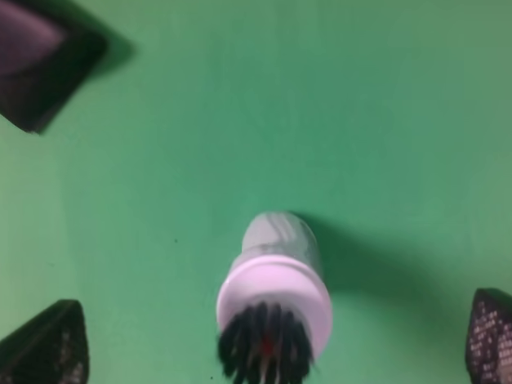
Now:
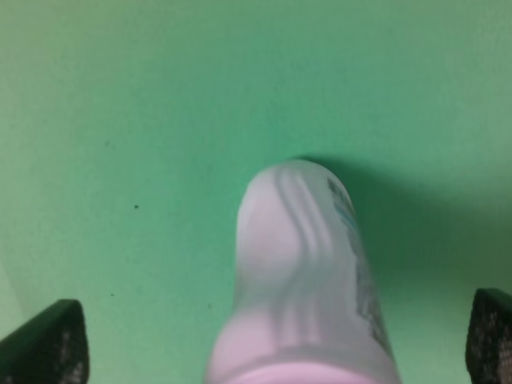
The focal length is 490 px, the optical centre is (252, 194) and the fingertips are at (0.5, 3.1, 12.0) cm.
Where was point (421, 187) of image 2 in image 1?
[362, 236]
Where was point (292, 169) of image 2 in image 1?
[280, 213]
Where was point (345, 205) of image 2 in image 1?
[312, 236]
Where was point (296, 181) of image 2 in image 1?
[280, 217]
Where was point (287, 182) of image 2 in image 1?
[277, 216]
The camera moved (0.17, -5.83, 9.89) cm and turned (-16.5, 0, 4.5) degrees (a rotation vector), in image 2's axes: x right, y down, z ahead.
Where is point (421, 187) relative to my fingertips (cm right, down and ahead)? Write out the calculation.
In image 1: (362, 236)
Lens distortion: small
Without the rotation = (362, 236) rotated by (16.5, 0, -4.5) degrees = (362, 84)
Shift in y = 84 - 187 = -103 px
Pixels from centre = 84 - 194 = -110 px
Depth = (focal length * move down - pixels from centre * move ahead) / shift = (490 * (-5.83) - (-110) * 9.89) / (-103) = (-2856.7 - (-1087.9)) / (-103) = -1768.8 / (-103) = 17.2 cm
Right of the camera = (x - centre x) * depth / focal length = (421 - 252) * 17.2 / 490 = 5.9 cm
Down from the camera = (y - centre y) * depth / focal length = (187 - 194) * 17.2 / 490 = -0.2 cm
Offset = (right, down, depth) - fingertips = (5.9, -0.2, 17.2) - (0.5, 3.1, 12.0) = (5.4, -3.3, 5.2) cm
Would the fingertips close on that exact spot? no
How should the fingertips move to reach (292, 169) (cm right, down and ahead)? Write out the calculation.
In image 1: (280, 213)
Lens distortion: small
Without the rotation = (280, 213) rotated by (16.5, 0, -4.5) degrees = (277, 67)
Shift in y = 67 - 169 = -102 px
Pixels from centre = 67 - 194 = -127 px
Depth = (focal length * move down - pixels from centre * move ahead) / shift = (490 * (-5.83) - (-127) * 9.89) / (-102) = (-2856.7 - (-1256.03)) / (-102) = -1600.67 / (-102) = 15.7 cm
Right of the camera = (x - centre x) * depth / focal length = (292 - 252) * 15.7 / 490 = 1.3 cm
Down from the camera = (y - centre y) * depth / focal length = (169 - 194) * 15.7 / 490 = -0.8 cm
Offset = (right, down, depth) - fingertips = (1.3, -0.8, 15.7) - (0.5, 3.1, 12.0) = (0.8, -3.9, 3.7) cm
Would the fingertips close on that exact spot? no
